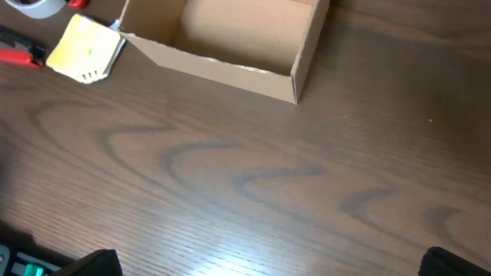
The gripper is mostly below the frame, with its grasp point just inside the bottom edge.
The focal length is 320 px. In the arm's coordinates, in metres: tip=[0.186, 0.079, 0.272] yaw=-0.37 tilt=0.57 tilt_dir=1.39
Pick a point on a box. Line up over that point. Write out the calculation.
Box: pixel (228, 32)
Spot straight below the gripper: (297, 217)
Offset right in the picture: about -0.089 m
Offset up in the picture: about 0.235 m
Picture right, in the arm's axes = (cos(yaw), sin(yaw)) = (cos(-0.37), sin(-0.37)) = (0.932, -0.362)
Picture up, in the arm's axes = (-sin(yaw), cos(yaw)) = (0.362, 0.932)
Move = offset right * picture right + offset up * picture up = -0.089 * (0.932, -0.362) + 0.235 * (0.362, 0.932) = (0.002, 0.251) m
Target = tip + move = (0.186, 0.079) + (0.002, 0.251) = (0.188, 0.330) m
Length of the move = sqrt(0.002^2 + 0.251^2) = 0.251 m
Lined up already (within 0.02 m)? 0.251 >= 0.02, so no
